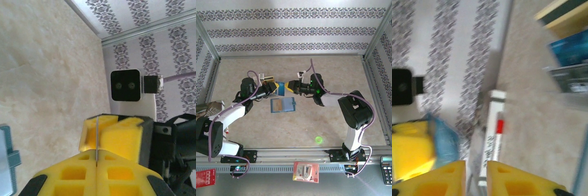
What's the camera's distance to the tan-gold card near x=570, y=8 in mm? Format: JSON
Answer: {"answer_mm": 204}
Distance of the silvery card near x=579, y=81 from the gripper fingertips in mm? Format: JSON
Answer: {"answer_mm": 178}
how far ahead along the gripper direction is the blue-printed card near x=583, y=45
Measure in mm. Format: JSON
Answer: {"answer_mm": 136}
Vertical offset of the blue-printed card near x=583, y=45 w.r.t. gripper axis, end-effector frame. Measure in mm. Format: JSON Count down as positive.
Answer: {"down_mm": -39}
